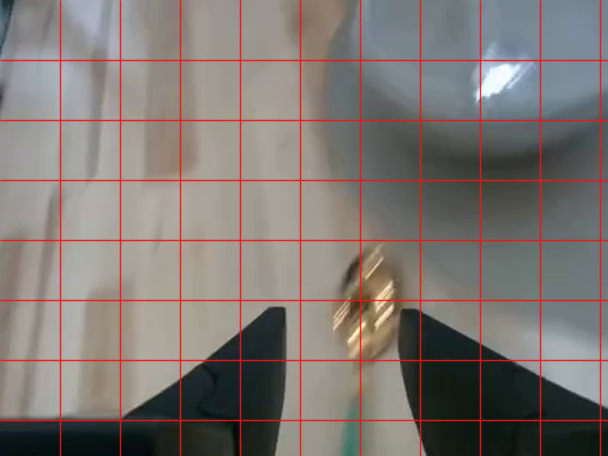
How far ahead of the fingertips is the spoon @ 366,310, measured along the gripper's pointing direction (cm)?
11.9

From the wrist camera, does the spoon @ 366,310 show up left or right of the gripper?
right

